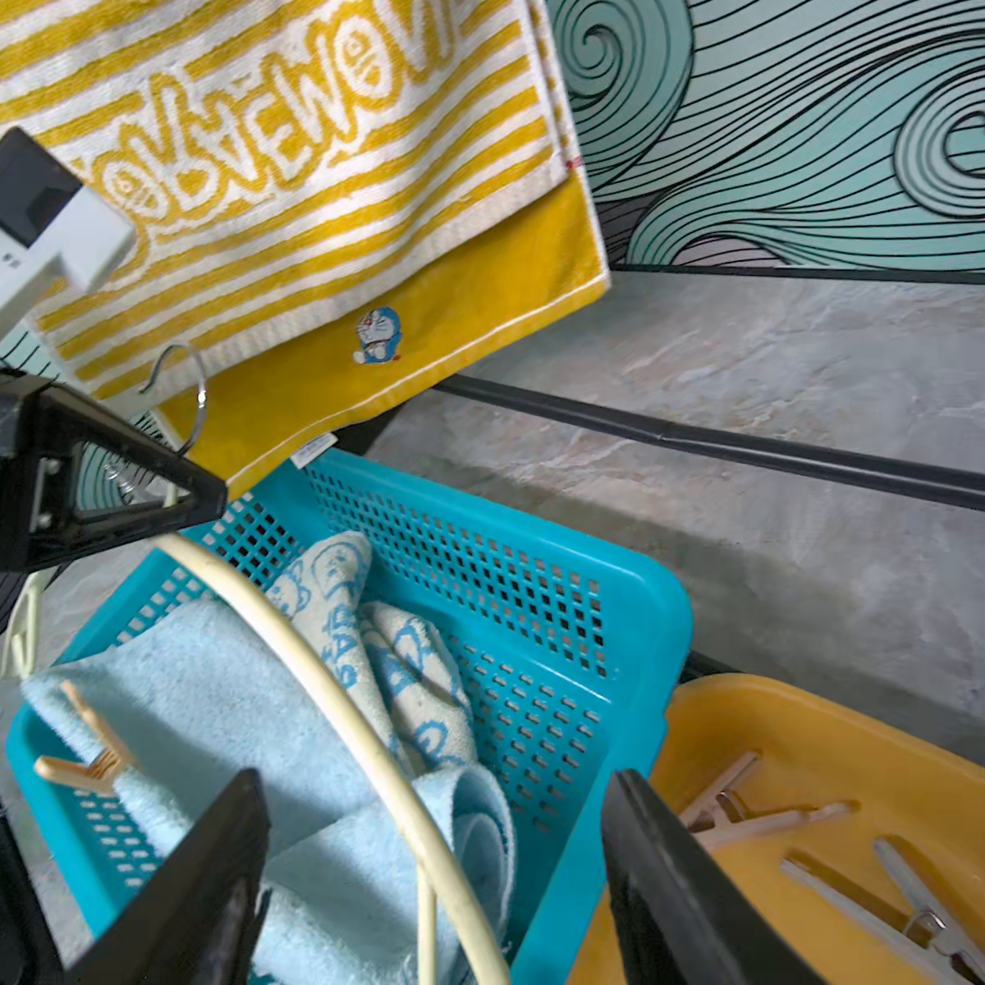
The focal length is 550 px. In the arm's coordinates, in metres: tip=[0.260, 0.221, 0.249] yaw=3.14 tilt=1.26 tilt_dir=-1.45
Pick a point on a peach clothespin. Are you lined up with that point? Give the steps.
Peach clothespin: pixel (92, 777)
Going straight down, the gripper lands at: (615, 973)
Error right in the image ≈ -0.249 m
Error up in the image ≈ 0.075 m
Image right, in the arm's axes = (cos(yaw), sin(yaw)) = (cos(3.14), sin(3.14)) = (-1.000, 0.002)
Image up, in the arm's axes = (-sin(yaw), cos(yaw)) = (-0.002, -1.000)
Move = error right × image right + error up × image up = -0.249 × (-1.000, 0.002) + 0.075 × (-0.002, -1.000) = (0.249, -0.075) m
New position = tip + move = (0.260, 0.221) + (0.249, -0.075) = (0.509, 0.146) m
Distance to move = √(0.249² + (-0.075)²) = 0.260 m
Lined up (within 0.02 m)? 0.260 ≥ 0.02, so no
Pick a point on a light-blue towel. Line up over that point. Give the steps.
Light-blue towel: pixel (207, 706)
Going straight down, the gripper lands at: (615, 973)
Error right in the image ≈ -0.212 m
Error up in the image ≈ 0.120 m
Image right, in the arm's axes = (cos(yaw), sin(yaw)) = (cos(3.14), sin(3.14)) = (-1.000, 0.002)
Image up, in the arm's axes = (-sin(yaw), cos(yaw)) = (-0.002, -1.000)
Move = error right × image right + error up × image up = -0.212 × (-1.000, 0.002) + 0.120 × (-0.002, -1.000) = (0.212, -0.120) m
New position = tip + move = (0.260, 0.221) + (0.212, -0.120) = (0.472, 0.101) m
Distance to move = √(0.212² + (-0.120)²) = 0.244 m
Lined up before the move (within 0.02 m)? 0.244 ≥ 0.02, so no
